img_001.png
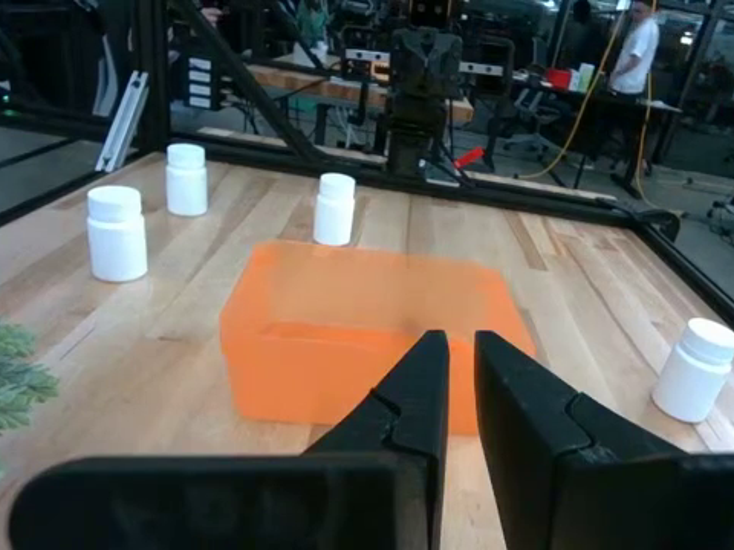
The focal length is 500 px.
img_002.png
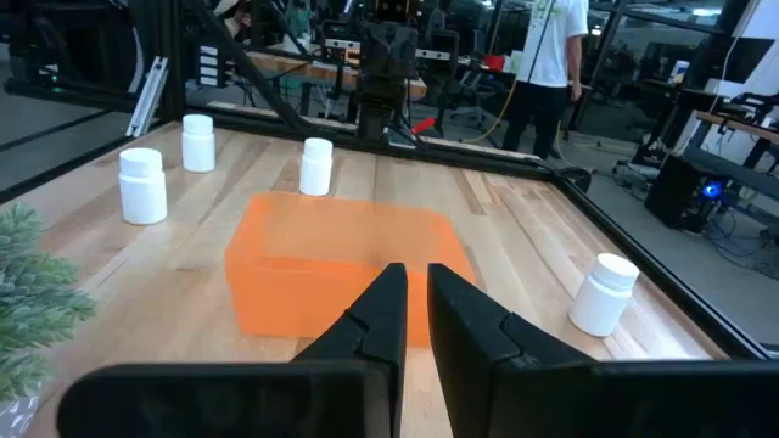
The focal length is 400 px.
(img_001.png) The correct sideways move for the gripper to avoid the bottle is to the right.
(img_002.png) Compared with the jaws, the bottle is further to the left in the image.
